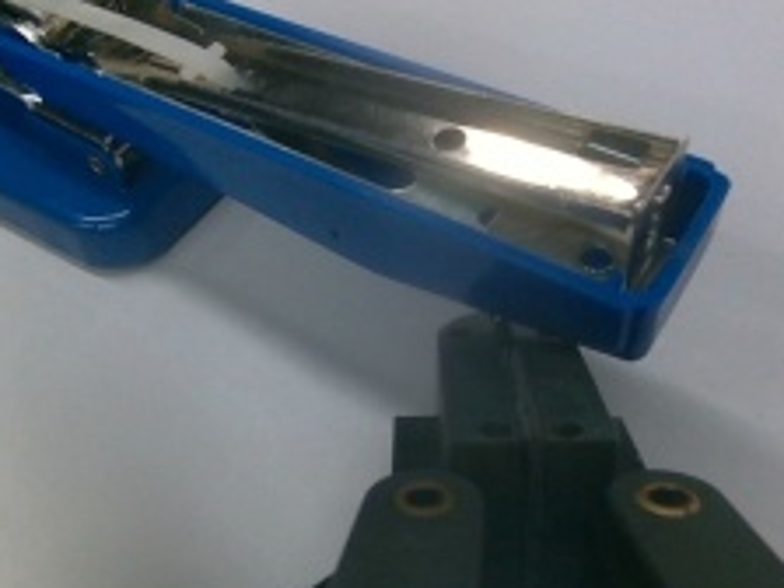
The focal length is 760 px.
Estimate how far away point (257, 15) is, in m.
0.116
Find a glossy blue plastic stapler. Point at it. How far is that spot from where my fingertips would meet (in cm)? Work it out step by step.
Where the fingertips would meet: pixel (488, 386), depth ≈ 11.2 cm
Glossy blue plastic stapler: pixel (92, 96), depth ≈ 11.4 cm
Forward = object depth − fingertip depth = 11.4 − 11.2 = 0.2 cm
Right of the fingertips ≈ -6.0 cm
Down from the fingertips ≈ -4.4 cm
Straight-line distance = √(forward² + right² + down²) = √(0.2² + (-6.0)² + (-4.4)²) = 7.4 cm
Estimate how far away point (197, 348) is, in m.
0.123
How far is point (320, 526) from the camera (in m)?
0.107
